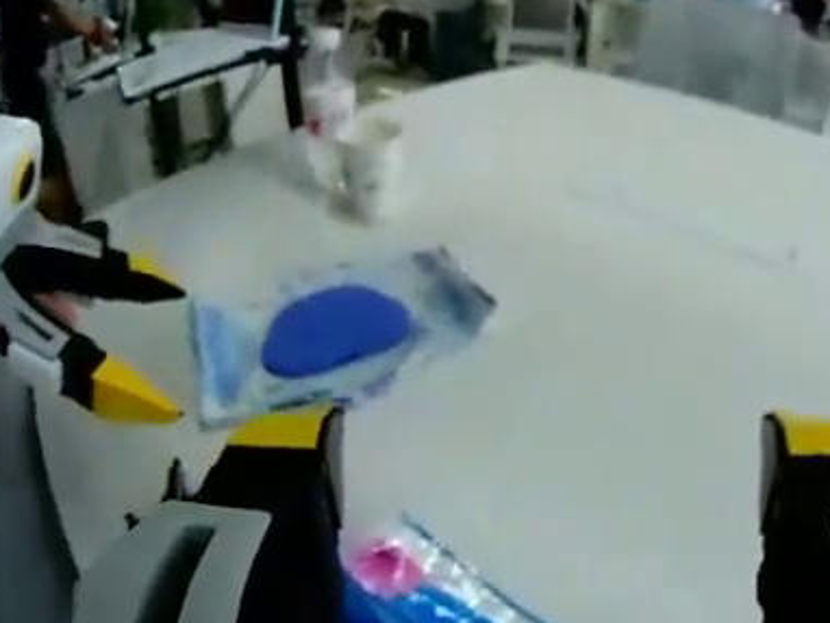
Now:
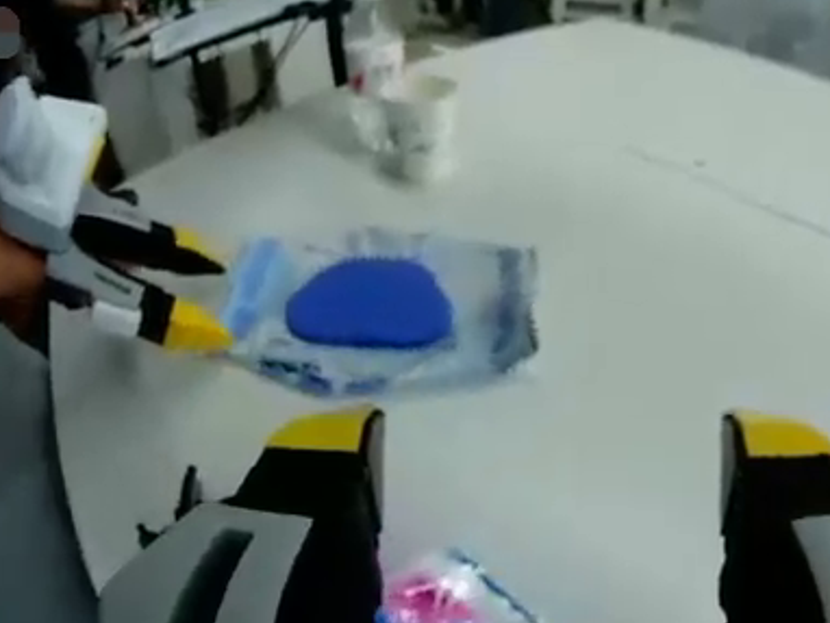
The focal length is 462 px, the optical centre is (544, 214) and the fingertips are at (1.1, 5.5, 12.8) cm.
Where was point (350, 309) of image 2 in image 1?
[312, 329]
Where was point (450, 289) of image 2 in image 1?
[405, 310]
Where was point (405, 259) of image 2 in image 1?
[360, 286]
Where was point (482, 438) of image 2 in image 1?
[435, 432]
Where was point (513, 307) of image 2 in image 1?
[467, 323]
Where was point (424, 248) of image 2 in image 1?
[378, 275]
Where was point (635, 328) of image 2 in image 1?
[575, 344]
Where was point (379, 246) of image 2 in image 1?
[333, 276]
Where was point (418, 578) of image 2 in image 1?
[378, 540]
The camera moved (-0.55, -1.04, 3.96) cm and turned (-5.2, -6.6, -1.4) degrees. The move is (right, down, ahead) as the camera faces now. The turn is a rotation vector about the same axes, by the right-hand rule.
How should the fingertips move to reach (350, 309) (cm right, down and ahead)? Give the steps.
In image 1: (312, 329)
Lens distortion: too large to triangulate
Depth ≈ 26.3 cm
Right of the camera ≈ -12.0 cm
Down from the camera ≈ 5.9 cm
Offset = (right, down, depth) − fingertips = (-12.0, 5.9, 26.3) − (1.1, 5.5, 12.8) = (-13.1, 0.4, 13.5) cm
If I closed now, would that point be between the fingertips? no
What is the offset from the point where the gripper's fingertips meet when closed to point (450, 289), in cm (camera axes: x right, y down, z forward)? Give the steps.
In image 1: (405, 310)
Lens distortion: too large to triangulate
Depth ≈ 28.8 cm
Right of the camera ≈ -6.0 cm
Down from the camera ≈ 4.8 cm
Offset = (right, down, depth) − fingertips = (-6.0, 4.8, 28.8) − (1.1, 5.5, 12.8) = (-7.1, -0.7, 16.0) cm
If I closed now, would that point be between the fingertips? no
